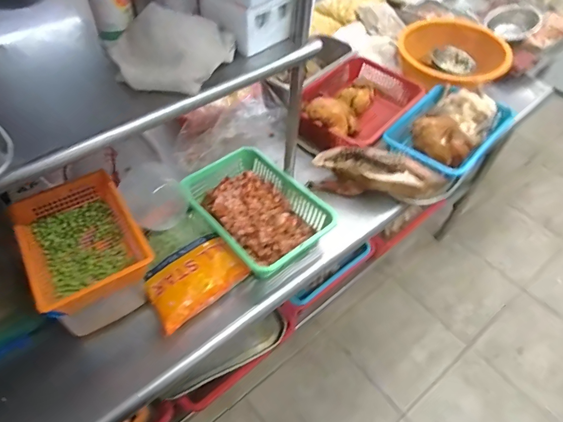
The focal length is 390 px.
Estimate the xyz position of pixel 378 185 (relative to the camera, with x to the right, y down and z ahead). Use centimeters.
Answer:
(22.7, -6.0, 94.3)

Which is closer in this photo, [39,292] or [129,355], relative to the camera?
[39,292]

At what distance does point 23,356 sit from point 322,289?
723 mm

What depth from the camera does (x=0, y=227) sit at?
81.2 cm

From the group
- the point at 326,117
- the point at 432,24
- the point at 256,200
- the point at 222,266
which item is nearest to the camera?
the point at 222,266

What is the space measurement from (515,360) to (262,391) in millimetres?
986

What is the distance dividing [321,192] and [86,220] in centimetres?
52.9

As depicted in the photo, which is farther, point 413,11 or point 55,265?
point 413,11

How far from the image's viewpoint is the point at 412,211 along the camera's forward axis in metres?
1.379

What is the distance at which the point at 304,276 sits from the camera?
83.0cm

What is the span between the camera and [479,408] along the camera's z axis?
1487 millimetres

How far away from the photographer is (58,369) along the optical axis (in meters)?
0.680

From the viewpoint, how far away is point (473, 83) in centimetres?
114.3

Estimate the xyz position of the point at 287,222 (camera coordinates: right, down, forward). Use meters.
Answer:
(0.012, 0.024, 0.820)

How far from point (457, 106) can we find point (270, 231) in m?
0.635

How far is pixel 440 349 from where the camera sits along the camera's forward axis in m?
1.587

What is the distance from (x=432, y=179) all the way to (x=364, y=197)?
0.516 feet

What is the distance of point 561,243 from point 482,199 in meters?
0.396

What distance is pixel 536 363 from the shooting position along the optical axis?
1557 millimetres

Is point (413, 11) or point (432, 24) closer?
point (432, 24)

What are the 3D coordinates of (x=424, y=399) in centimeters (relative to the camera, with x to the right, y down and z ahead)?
(52.7, 69.8, 149.4)

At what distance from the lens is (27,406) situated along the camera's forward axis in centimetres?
64.6

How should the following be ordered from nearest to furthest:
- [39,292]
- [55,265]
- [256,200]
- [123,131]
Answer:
[123,131], [39,292], [55,265], [256,200]
